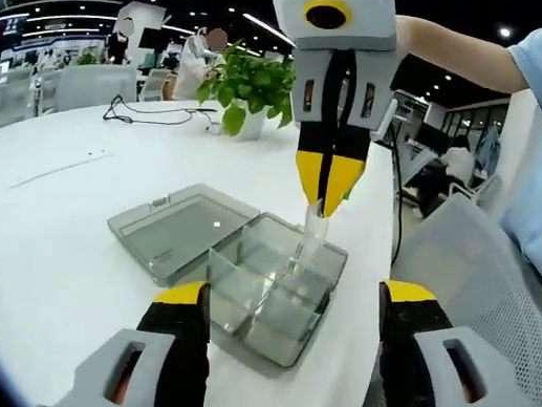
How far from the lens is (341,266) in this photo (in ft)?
0.724

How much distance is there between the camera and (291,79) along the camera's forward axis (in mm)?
611

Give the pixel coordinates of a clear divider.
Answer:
(313,229)

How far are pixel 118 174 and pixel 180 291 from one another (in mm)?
345

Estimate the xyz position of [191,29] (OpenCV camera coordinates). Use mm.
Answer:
(-2029, -4006, 3787)

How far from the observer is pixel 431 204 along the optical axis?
2216mm

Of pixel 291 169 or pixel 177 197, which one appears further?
pixel 291 169

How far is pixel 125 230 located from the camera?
0.204 meters

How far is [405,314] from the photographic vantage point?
0.068m

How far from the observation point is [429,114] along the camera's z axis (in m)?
4.123

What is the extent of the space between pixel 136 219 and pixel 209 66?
4.934 feet

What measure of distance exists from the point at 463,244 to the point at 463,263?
30 millimetres

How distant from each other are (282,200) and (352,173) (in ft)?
0.905

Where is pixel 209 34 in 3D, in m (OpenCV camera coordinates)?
(-0.544, -1.342, 1.352)

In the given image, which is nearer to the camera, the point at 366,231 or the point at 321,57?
the point at 321,57

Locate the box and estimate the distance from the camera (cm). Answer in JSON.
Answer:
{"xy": [256, 331], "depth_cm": 18.0}

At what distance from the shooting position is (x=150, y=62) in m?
2.749

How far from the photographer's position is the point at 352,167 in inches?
5.32

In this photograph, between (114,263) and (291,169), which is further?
(291,169)
